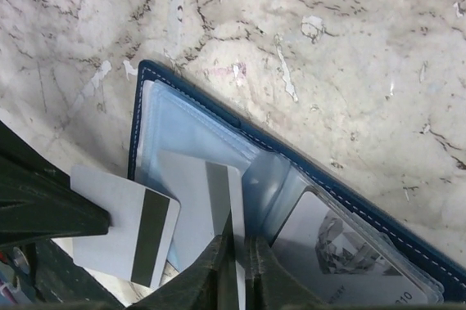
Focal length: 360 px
Seen from the wrist camera, the card at (125,253) is offset from the fingertips by 6.5 centimeters left.
